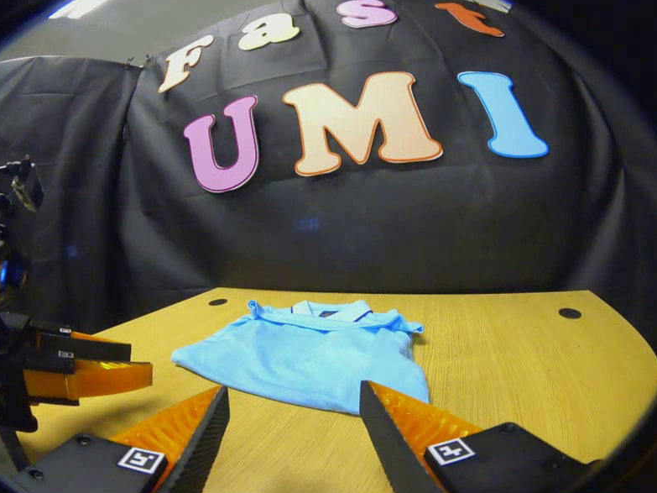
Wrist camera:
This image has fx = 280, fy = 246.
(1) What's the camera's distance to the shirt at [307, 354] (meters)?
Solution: 0.373 metres.
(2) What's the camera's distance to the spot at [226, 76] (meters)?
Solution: 0.659 metres.
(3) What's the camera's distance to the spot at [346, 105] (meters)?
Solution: 0.613 metres.
